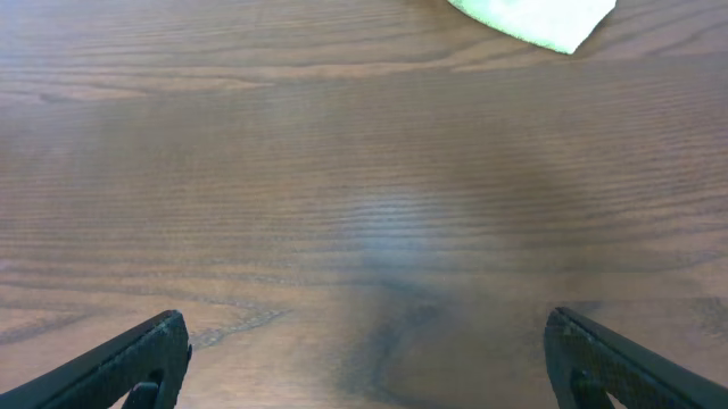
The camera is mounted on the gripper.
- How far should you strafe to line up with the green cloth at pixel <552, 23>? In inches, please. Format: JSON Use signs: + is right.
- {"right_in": 5.9}
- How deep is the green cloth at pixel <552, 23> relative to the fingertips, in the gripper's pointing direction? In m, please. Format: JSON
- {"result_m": 0.250}
